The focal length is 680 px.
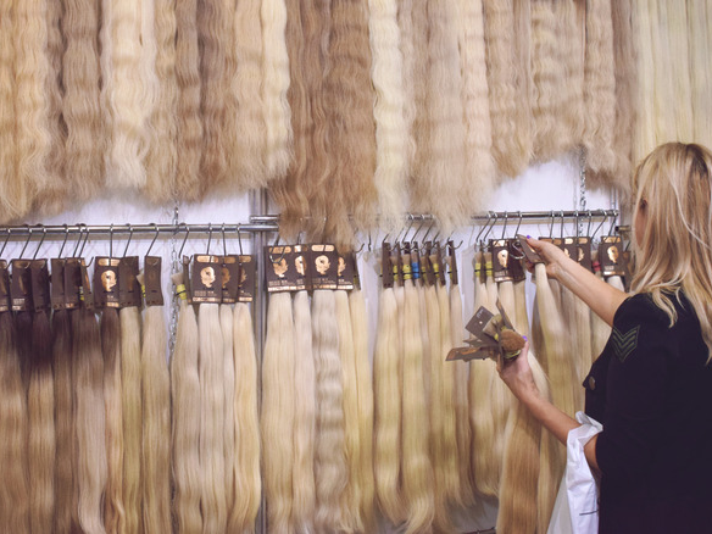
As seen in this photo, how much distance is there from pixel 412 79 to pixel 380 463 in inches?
56.6

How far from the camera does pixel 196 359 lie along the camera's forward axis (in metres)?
2.30

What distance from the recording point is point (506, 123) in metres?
2.67

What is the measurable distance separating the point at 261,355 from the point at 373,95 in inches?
41.2

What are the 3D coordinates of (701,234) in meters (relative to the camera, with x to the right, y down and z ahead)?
(0.86, -0.08, 1.70)

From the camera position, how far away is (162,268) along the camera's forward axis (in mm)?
2445

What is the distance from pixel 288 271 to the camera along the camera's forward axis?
2.41m

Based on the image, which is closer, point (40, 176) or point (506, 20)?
point (40, 176)

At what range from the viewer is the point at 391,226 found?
8.26ft

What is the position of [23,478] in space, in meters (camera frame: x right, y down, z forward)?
(-1.04, 0.66, 2.09)

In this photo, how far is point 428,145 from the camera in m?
2.57

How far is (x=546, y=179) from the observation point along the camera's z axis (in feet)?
9.44

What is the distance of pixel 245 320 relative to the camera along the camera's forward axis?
2.36 meters

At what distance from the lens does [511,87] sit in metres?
2.67

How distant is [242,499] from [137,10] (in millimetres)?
1695

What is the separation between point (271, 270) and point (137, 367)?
563 mm

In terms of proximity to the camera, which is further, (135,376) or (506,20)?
(506,20)

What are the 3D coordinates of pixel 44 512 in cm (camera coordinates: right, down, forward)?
(-98, 77, 211)

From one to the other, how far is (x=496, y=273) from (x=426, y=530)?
0.99 m

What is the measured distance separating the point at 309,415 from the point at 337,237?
64 centimetres
